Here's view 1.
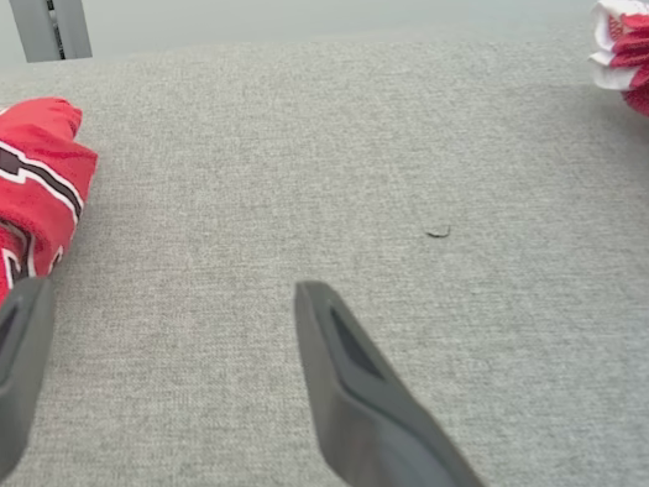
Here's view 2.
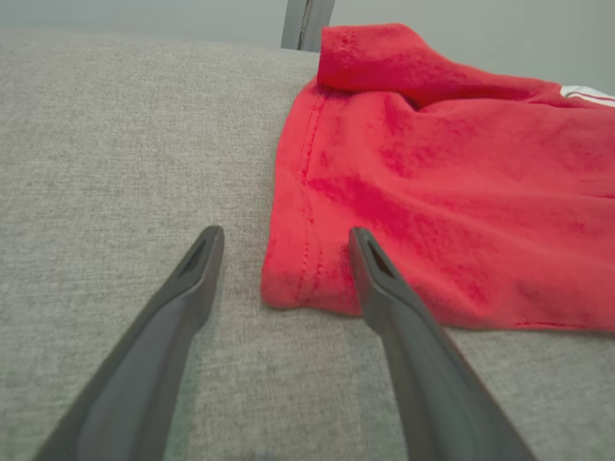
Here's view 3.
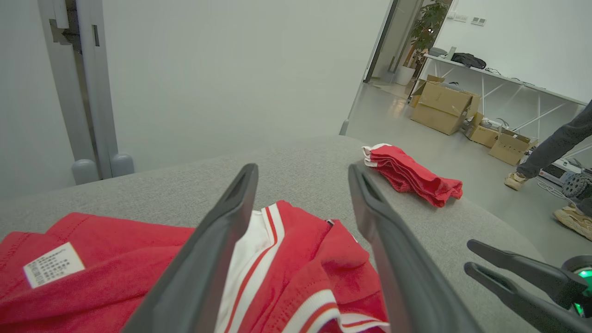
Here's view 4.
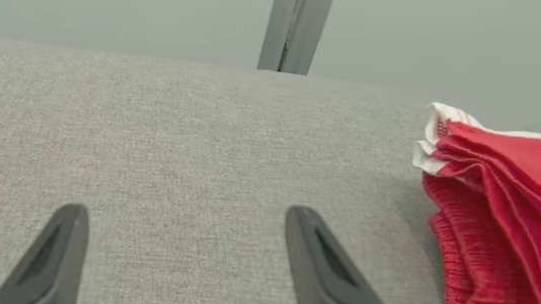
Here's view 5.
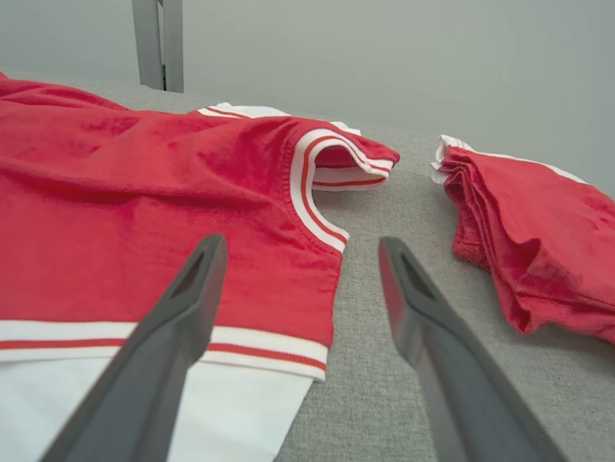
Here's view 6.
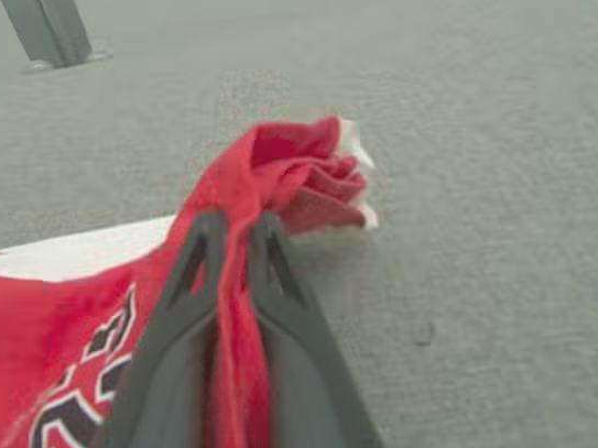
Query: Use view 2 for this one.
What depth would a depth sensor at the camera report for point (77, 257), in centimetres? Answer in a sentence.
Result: It's 10 centimeters away.
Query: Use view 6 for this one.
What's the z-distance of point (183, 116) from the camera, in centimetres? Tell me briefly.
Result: Maybe 25 centimeters.
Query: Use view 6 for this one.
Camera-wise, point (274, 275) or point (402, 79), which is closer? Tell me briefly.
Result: Point (274, 275).
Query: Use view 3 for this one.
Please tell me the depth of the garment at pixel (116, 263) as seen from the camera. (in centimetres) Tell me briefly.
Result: Estimated at 14 centimeters.
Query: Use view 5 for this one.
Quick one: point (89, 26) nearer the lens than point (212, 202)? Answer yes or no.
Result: no
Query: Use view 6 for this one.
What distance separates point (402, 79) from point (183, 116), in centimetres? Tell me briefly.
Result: About 11 centimeters, straight-line.
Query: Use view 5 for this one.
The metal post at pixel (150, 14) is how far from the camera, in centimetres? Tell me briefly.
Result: Looks like 59 centimeters.
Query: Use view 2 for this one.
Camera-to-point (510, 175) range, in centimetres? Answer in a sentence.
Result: It's about 17 centimeters away.
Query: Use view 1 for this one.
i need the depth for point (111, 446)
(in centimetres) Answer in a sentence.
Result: It's about 15 centimeters away.
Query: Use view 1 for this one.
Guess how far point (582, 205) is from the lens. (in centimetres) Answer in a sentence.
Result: It's about 25 centimeters away.
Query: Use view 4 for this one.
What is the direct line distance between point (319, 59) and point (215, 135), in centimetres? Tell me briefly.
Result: Roughly 48 centimeters.
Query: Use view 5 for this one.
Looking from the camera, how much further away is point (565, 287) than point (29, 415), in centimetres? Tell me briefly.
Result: 6 centimeters behind.
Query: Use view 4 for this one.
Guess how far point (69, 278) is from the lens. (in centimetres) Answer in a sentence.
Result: It's roughly 8 centimeters from the lens.
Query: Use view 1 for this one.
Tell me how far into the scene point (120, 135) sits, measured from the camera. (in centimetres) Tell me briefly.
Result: Close to 27 centimeters.
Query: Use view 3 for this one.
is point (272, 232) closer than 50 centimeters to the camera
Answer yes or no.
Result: yes
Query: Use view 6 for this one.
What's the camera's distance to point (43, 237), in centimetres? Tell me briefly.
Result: About 20 centimeters from the camera.
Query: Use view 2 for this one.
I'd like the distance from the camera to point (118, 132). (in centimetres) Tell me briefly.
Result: Depth: 14 centimeters.
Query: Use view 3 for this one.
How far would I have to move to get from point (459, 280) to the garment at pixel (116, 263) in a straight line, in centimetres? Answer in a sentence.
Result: That's roughly 34 centimeters.
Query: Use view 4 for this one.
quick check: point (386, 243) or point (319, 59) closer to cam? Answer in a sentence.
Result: Point (386, 243) is nearer.
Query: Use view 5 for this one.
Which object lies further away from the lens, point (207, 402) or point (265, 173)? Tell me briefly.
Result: Farther: point (265, 173)
